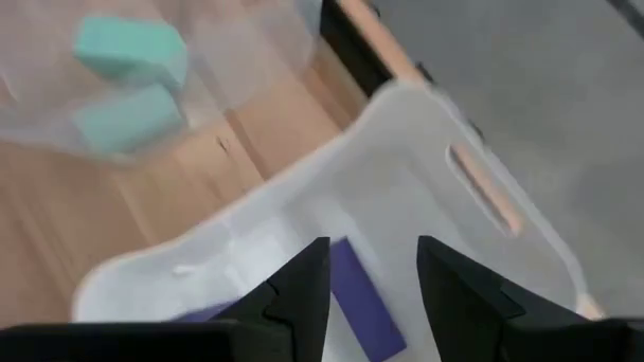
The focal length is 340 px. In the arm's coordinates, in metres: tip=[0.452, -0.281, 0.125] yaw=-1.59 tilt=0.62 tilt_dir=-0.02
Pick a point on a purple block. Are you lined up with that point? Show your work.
Purple block: pixel (364, 303)
Spot straight below the gripper: (362, 266)
Gap right in the image ≈ 0.001 m
Gap up in the image ≈ -0.022 m
Image right, in the arm's axes = (cos(yaw), sin(yaw)) = (cos(-1.59), sin(-1.59)) = (-0.019, -1.000)
Image up, in the arm's axes = (-sin(yaw), cos(yaw)) = (1.000, -0.019)
Move = gap right · image right + gap up · image up = 0.001 · (-0.019, -1.000) + (-0.022) · (1.000, -0.019) = (-0.022, -0.001) m
New position = tip + move = (0.452, -0.281) + (-0.022, -0.001) = (0.430, -0.282) m
Distance to move = √((-0.022)² + (-0.001)²) = 0.022 m
Lined up (within 0.02 m)? 0.022 ≥ 0.02, so no
